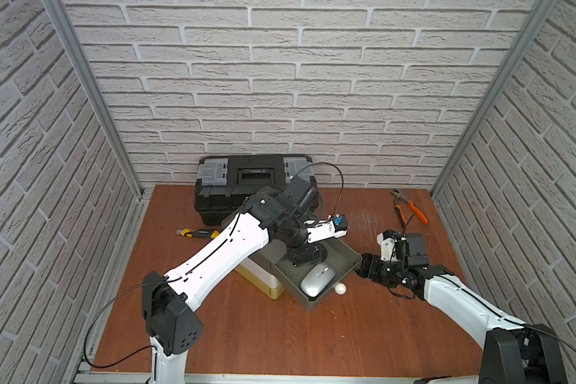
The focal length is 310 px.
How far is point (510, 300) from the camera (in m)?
0.876
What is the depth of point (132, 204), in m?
1.243
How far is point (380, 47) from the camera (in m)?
0.852
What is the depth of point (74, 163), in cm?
86.9
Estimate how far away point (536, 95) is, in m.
0.795
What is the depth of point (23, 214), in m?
0.684
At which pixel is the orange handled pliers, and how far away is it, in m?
(398, 198), 1.207 m
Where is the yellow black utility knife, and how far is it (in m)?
(188, 233), 1.087 m
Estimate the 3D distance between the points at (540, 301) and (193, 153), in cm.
111.5
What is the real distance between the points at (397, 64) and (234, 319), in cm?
87.1
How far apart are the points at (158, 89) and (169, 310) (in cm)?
75.8
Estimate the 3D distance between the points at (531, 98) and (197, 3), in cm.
89.2
